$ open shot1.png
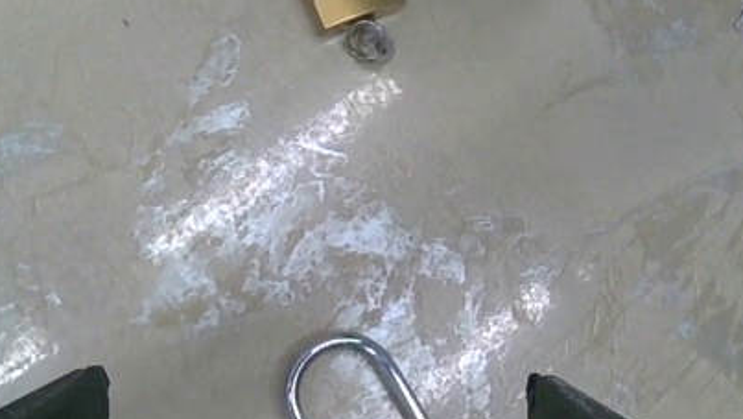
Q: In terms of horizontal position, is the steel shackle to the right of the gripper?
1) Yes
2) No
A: 1)
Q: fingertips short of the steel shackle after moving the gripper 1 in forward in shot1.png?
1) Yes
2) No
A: 1)
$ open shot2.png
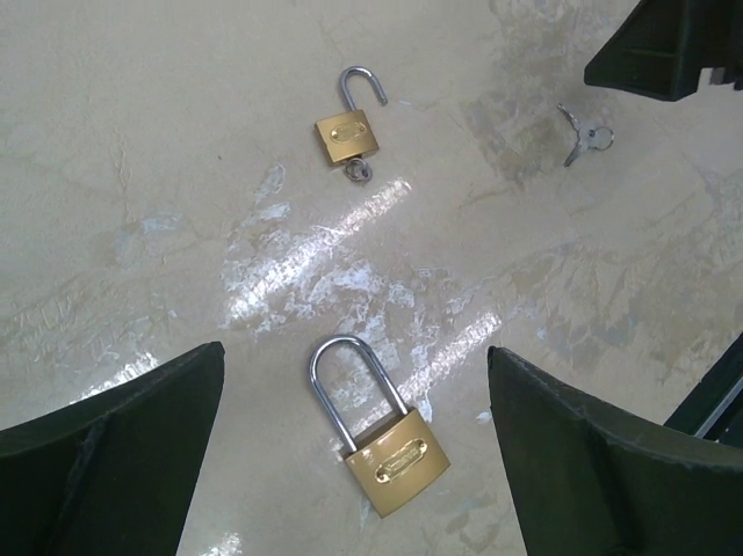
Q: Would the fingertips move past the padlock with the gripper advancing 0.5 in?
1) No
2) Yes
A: 1)
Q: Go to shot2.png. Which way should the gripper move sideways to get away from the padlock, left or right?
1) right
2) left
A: 2)
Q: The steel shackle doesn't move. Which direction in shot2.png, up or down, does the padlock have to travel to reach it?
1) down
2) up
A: 2)
